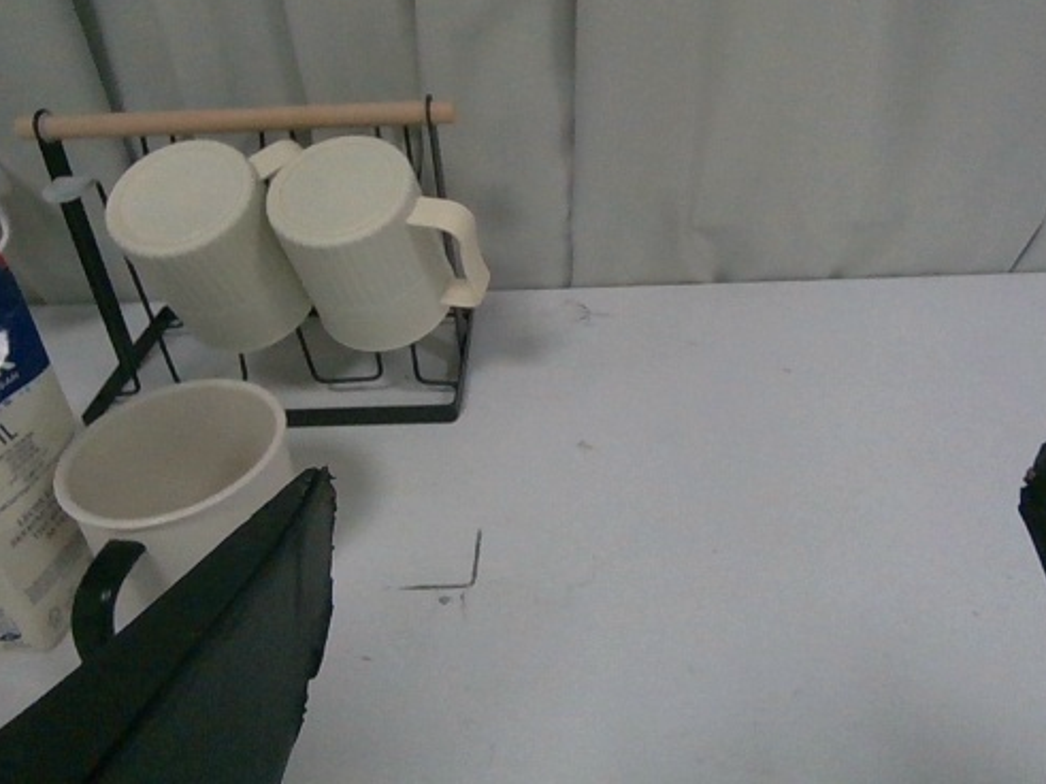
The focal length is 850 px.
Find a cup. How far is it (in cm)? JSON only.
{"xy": [358, 231], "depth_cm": 40.9}
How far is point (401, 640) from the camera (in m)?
0.382
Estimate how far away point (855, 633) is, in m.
0.382
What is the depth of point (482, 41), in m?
0.517
